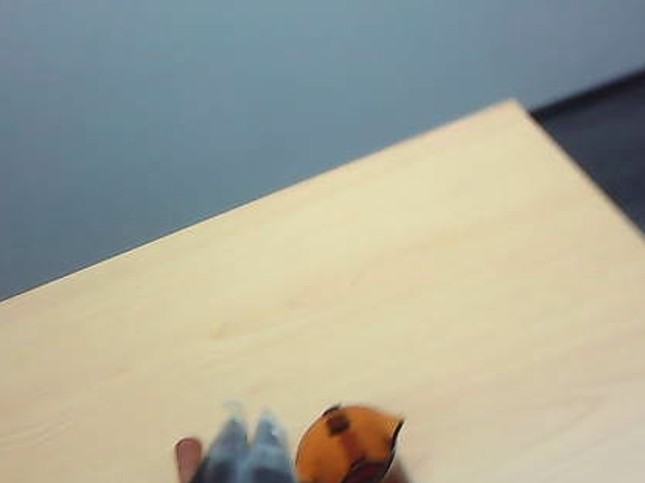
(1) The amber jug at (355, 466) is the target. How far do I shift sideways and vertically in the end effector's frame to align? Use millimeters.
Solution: 27 mm to the right and 310 mm down
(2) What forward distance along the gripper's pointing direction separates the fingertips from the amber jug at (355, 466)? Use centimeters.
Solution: 21.3 cm
